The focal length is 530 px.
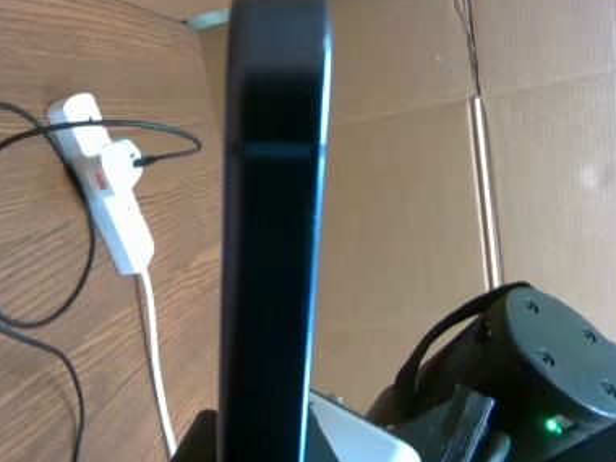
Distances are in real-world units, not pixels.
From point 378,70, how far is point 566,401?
79.9 centimetres

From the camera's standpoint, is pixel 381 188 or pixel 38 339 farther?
pixel 381 188

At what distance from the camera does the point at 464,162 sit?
93.1 centimetres

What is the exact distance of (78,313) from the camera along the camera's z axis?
1.659 feet

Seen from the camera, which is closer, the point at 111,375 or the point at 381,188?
the point at 111,375

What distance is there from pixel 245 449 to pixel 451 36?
0.932 m

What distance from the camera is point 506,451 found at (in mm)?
202

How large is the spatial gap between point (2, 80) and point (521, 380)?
1.548 ft

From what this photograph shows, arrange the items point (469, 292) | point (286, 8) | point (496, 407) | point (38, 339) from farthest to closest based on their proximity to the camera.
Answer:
point (469, 292) → point (38, 339) → point (496, 407) → point (286, 8)

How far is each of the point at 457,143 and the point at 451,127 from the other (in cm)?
2.9

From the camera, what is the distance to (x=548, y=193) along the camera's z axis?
92.3cm

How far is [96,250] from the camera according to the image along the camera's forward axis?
1.809 feet

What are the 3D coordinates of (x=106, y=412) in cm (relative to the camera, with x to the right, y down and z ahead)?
(-21.4, 19.3, 52.8)

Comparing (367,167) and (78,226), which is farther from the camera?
(367,167)

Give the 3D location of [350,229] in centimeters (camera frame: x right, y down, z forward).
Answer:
(7.3, -0.2, 98.3)

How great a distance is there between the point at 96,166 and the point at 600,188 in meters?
0.784

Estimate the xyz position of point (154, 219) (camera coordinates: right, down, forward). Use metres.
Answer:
(-0.207, -0.015, 0.688)

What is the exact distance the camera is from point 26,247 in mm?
447

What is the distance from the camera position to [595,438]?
218mm

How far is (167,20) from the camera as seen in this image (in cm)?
82.0

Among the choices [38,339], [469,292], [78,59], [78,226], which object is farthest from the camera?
[469,292]

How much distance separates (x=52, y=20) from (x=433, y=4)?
0.604 metres

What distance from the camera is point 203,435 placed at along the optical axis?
0.074 metres
